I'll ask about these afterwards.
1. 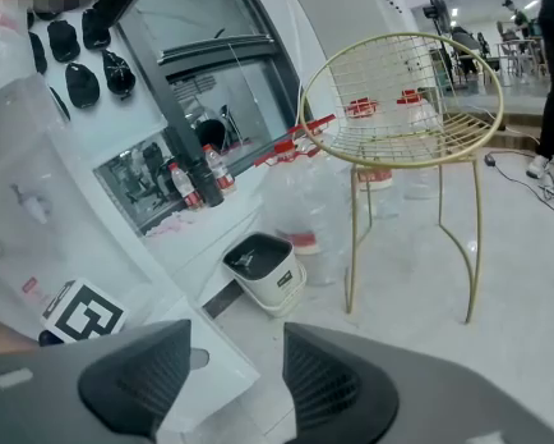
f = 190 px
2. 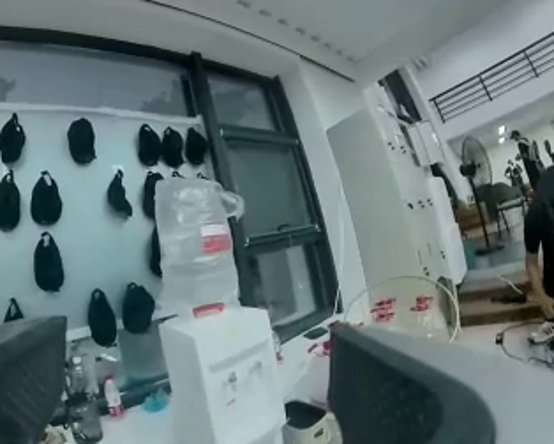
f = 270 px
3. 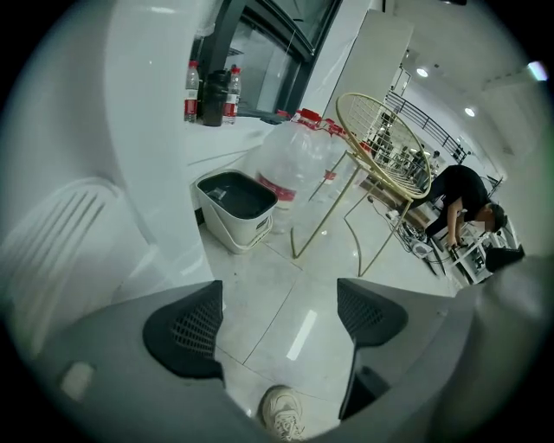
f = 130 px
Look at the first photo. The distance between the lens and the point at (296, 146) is 59.9 cm.
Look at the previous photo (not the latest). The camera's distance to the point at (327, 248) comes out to 228.6 cm.
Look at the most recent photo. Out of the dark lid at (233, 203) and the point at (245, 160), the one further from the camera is the point at (245, 160).
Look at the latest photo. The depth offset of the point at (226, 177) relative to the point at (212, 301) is 41.8 cm.
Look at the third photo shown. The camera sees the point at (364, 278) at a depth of 58.2 cm.
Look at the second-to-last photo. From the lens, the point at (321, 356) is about 134.5 cm away.
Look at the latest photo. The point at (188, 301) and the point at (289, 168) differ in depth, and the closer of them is the point at (188, 301).
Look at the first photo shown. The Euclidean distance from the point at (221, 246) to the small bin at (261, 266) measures 17.5 cm.
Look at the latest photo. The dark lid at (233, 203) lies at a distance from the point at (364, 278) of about 73.7 cm.
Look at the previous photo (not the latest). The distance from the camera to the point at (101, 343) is 102.3 cm.
